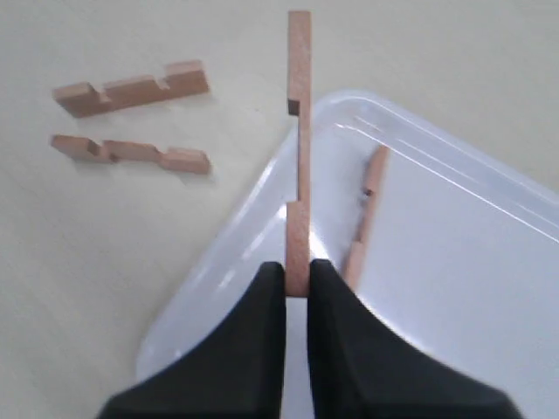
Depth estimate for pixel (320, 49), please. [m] 0.254 m, roughly.
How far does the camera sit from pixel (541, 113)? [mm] The camera is 248 mm from pixel (541, 113).
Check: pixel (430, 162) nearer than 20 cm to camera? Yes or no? No.
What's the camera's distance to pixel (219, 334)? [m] Estimated at 0.079 m.
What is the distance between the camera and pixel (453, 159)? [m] Estimated at 0.238 m.
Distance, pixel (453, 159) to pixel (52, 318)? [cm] approx 22.6 cm
